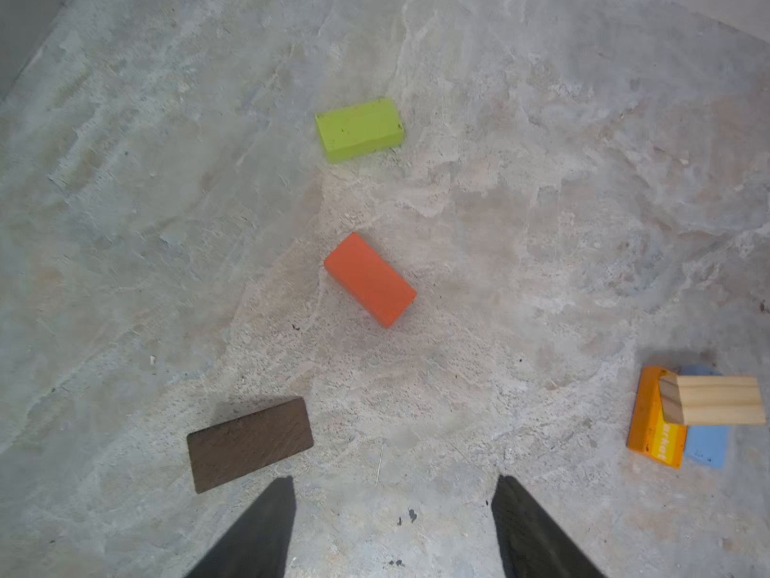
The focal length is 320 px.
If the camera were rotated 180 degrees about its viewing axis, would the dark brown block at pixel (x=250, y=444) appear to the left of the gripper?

No.

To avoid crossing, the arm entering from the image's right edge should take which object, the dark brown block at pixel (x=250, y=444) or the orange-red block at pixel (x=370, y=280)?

The orange-red block.

